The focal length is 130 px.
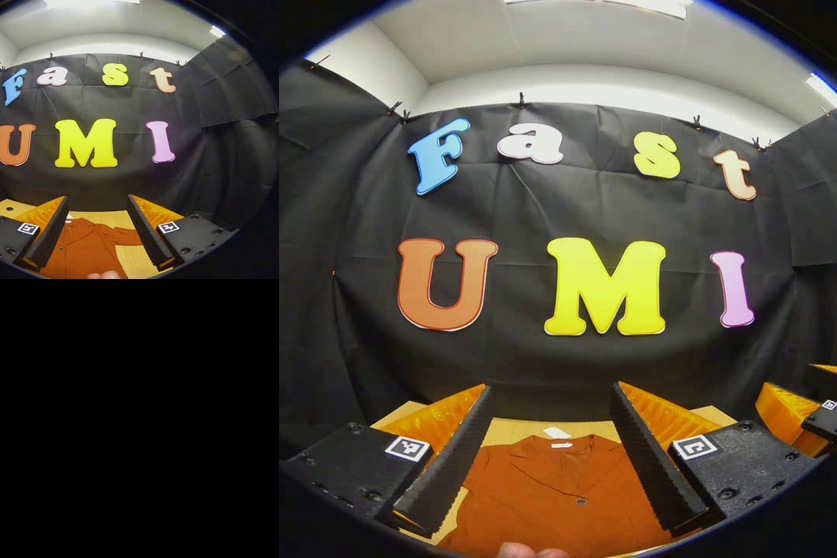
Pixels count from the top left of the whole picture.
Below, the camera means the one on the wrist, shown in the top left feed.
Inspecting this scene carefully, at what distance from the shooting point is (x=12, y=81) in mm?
508

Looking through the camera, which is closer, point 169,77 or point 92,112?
point 92,112

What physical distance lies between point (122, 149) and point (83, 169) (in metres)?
0.273

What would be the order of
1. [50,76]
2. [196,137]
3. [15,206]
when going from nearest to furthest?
[15,206] < [50,76] < [196,137]

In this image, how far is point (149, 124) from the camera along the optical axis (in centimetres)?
85.4

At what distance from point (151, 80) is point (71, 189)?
1.107 metres

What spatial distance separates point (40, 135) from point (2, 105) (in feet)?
1.616

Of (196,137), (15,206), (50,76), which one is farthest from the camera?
(196,137)

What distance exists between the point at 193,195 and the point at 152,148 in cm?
61.3

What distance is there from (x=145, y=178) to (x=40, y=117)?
2.704ft

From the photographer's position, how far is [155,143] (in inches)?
32.92

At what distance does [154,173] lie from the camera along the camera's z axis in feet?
2.626

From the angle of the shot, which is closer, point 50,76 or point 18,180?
point 18,180

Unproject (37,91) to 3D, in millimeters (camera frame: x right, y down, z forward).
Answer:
(-672, -410, 593)

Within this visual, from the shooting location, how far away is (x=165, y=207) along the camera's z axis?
0.813 m

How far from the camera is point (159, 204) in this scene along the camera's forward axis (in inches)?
31.40

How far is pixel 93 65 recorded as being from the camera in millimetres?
799

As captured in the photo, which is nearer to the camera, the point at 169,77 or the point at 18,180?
the point at 18,180

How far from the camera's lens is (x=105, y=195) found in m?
0.673

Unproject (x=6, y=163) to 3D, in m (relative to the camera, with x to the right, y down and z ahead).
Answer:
(-0.835, 0.178, 0.439)

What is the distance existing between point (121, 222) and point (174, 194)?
0.467m

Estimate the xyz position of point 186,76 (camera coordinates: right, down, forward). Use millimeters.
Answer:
(581, -743, 1119)

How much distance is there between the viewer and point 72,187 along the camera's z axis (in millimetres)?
607
